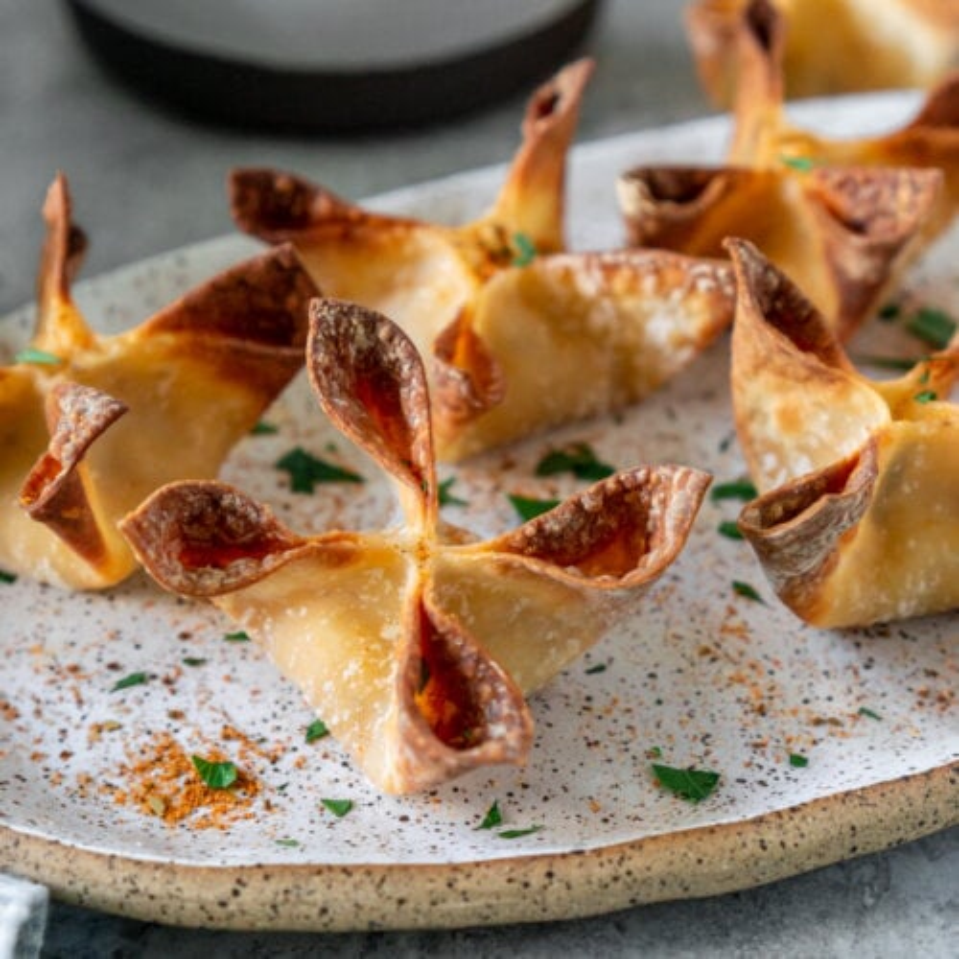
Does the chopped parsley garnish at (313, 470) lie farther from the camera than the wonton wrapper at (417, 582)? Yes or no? yes
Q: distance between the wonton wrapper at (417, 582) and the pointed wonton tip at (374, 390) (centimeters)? About 2.7 centimeters.
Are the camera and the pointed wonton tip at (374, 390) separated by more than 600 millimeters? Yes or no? no
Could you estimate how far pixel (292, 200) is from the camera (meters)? 0.373 meters or so.
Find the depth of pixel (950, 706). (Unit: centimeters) I'd say 33.1 centimeters.
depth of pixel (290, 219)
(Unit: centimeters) I'd say 37.4 centimeters.
